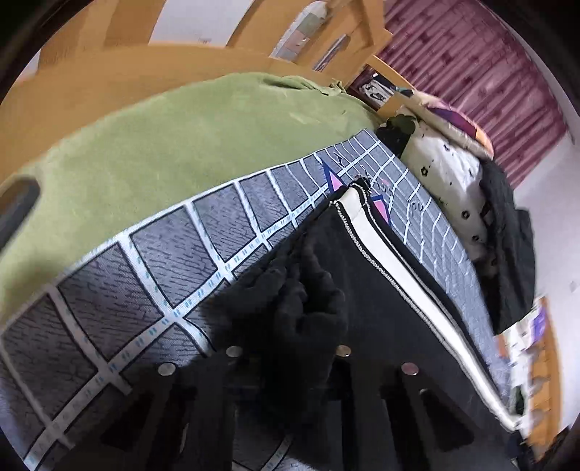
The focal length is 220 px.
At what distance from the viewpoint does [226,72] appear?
22.4 cm

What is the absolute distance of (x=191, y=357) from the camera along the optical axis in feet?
0.251

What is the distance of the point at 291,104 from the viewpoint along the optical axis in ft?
1.016

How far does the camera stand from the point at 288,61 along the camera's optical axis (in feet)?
1.085

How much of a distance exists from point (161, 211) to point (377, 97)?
1.743 metres

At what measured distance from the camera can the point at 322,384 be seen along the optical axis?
75 millimetres

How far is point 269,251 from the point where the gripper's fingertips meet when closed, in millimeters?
36

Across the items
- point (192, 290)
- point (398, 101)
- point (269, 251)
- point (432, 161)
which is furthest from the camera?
point (398, 101)

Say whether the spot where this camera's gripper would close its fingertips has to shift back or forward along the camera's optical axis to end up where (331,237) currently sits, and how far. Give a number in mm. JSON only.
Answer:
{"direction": "forward", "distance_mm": 31}

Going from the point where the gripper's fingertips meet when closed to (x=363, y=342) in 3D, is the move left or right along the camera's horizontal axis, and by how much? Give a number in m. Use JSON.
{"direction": "right", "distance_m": 0.051}

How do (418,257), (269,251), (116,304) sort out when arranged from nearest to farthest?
(116,304) → (269,251) → (418,257)

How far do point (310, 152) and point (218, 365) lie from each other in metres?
0.237

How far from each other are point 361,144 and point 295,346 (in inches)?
15.86

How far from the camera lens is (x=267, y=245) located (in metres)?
0.132

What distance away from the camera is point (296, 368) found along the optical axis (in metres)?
0.078

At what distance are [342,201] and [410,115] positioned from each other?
0.628 m

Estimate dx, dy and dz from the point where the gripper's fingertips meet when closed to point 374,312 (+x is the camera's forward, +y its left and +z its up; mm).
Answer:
(21, -65, -10)

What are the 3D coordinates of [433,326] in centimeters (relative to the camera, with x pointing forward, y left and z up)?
(18.1, -14.9, -7.6)

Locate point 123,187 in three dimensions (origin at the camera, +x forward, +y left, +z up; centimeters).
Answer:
(8.9, 8.4, 3.3)

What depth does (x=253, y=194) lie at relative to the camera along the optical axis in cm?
14.2

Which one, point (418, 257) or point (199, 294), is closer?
point (199, 294)

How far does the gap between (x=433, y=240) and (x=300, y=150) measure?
0.311m

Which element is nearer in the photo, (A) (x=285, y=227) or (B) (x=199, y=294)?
(B) (x=199, y=294)

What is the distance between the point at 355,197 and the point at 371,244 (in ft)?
0.147

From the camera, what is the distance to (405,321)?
164 mm

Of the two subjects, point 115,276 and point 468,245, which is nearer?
point 115,276

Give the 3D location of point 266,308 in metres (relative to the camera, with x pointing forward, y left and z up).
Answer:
(0.100, 0.009, -0.026)
